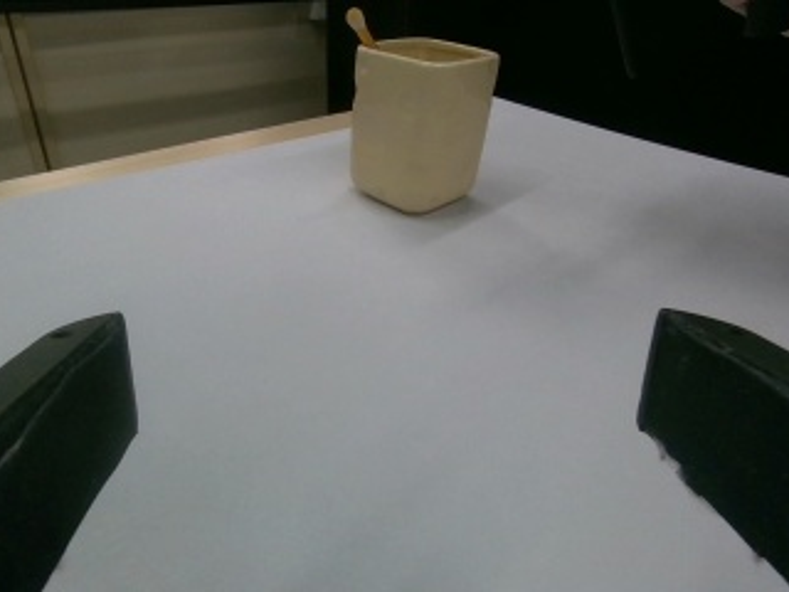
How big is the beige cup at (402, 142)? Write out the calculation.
True size ≈ 13.6 cm
Endpoints: (391, 205), (423, 38)
Size in pixels = sqrt((423 - 391)^2 + (205 - 38)^2) = 170 px
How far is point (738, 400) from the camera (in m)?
0.077
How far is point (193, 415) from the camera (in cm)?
23.5
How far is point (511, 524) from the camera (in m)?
0.198
